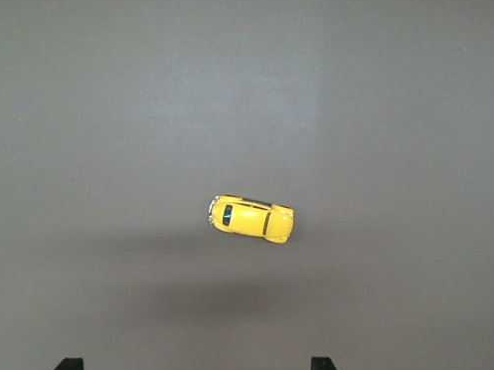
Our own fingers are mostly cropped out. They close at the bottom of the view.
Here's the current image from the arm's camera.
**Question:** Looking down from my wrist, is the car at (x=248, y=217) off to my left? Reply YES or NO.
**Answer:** NO

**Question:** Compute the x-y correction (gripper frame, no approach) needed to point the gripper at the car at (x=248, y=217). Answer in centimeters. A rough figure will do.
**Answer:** It's 4 centimeters to the right and 4 centimeters up in the gripper's frame.

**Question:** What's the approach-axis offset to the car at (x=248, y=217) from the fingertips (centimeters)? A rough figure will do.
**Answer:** Estimated 31 centimeters.

